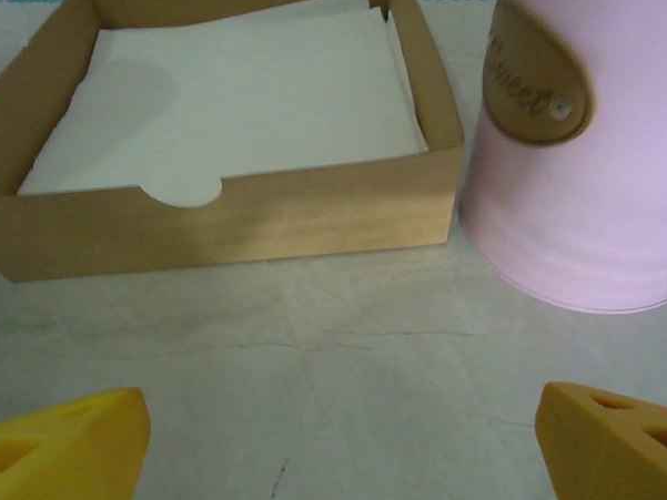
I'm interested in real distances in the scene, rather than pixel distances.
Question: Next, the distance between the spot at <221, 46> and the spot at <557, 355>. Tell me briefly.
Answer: The distance is about 26.0 cm.

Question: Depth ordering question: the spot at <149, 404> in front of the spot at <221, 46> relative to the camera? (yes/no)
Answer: yes

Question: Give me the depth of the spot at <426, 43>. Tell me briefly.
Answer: Depth: 21.5 cm.

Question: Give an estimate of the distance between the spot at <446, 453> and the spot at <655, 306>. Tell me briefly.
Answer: roughly 10.7 cm

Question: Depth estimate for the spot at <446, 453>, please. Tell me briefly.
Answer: Somewhere near 14.9 cm.

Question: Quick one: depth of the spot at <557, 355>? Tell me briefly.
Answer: Roughly 16.7 cm from the viewpoint.

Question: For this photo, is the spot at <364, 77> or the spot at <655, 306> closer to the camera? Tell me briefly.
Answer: Should be the spot at <655, 306>.

